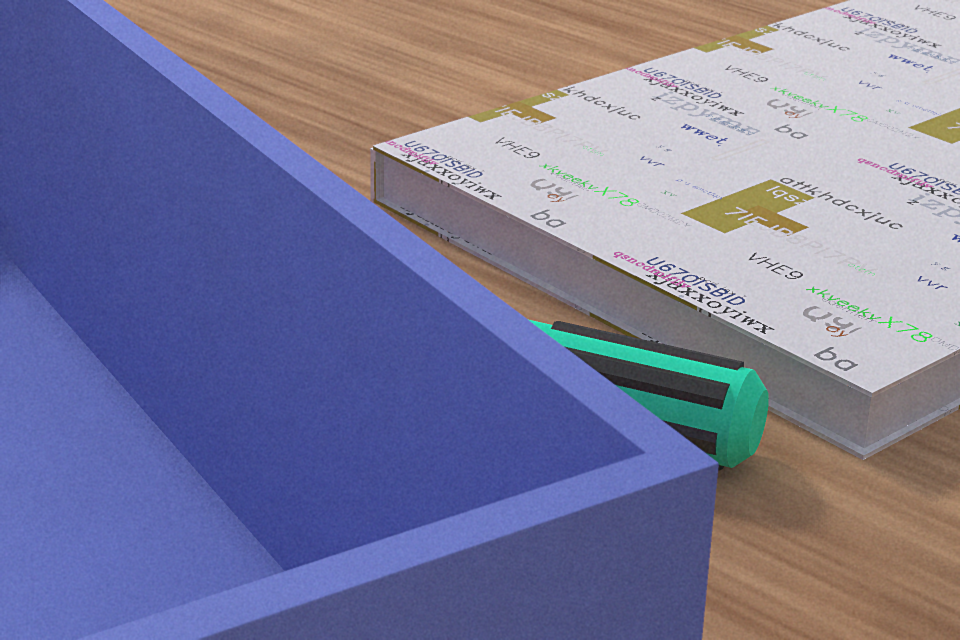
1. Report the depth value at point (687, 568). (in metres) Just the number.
0.204
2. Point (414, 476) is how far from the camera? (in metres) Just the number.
0.252
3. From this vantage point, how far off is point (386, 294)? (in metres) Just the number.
0.247
